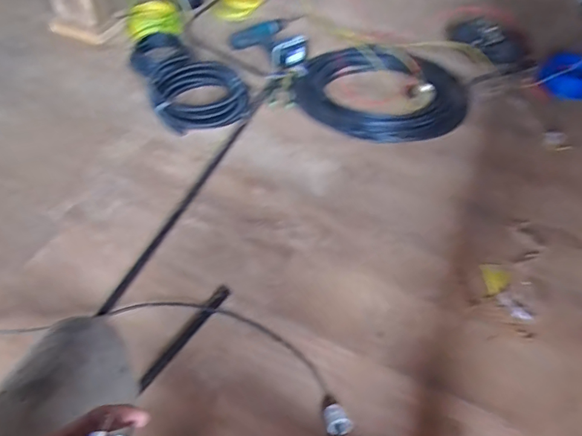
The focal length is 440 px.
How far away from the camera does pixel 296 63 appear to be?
1.376 meters

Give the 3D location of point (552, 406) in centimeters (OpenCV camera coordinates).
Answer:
(45.2, 32.7, 80.2)

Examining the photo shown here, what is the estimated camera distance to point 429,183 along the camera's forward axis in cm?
116.1

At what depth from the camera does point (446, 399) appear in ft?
2.656

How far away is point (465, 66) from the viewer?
4.734 feet

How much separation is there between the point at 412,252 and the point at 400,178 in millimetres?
231

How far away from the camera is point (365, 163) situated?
45.73 inches

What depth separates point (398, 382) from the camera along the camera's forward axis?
82.3cm

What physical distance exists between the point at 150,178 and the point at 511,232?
0.848m

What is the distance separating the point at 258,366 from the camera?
81.3 centimetres

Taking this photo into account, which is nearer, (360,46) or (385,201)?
(385,201)

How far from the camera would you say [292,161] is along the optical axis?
3.745 ft

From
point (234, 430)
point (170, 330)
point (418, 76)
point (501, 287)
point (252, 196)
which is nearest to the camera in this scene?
point (234, 430)

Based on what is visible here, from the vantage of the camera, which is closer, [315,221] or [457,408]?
[457,408]

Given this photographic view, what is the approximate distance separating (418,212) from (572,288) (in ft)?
1.130

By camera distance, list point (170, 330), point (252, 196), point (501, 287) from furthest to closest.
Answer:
point (252, 196) > point (501, 287) > point (170, 330)

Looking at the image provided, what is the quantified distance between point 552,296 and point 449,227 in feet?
0.805

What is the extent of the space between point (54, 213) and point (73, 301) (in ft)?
0.789

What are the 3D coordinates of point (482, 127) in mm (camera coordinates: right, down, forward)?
(525, -250, 1257)

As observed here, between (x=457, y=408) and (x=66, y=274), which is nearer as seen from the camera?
(x=457, y=408)

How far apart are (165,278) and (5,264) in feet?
1.116

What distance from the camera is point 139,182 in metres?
1.038

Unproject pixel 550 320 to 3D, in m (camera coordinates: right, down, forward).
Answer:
(0.512, 0.204, 0.915)
